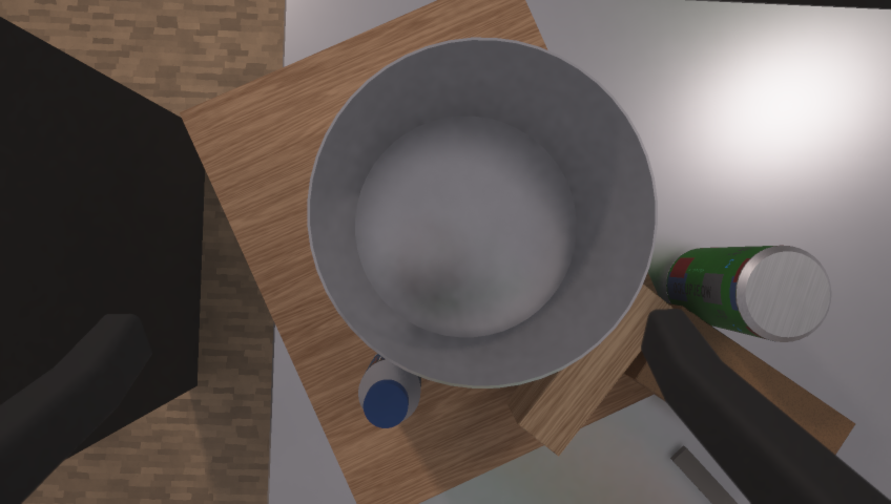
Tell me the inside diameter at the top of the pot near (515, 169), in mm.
~205 mm
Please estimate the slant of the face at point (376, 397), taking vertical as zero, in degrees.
~90 deg
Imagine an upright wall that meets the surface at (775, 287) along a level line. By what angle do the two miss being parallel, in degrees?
~90 deg
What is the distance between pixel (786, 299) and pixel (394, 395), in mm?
~271 mm
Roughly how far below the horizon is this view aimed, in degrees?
~88 deg
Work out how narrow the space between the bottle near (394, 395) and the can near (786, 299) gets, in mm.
~225 mm
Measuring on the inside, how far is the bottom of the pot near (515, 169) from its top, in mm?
~158 mm
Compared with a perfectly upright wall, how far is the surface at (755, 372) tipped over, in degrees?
~90 deg
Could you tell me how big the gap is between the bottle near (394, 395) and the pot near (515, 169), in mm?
~15 mm
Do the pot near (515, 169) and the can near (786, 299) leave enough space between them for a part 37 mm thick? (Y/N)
Y
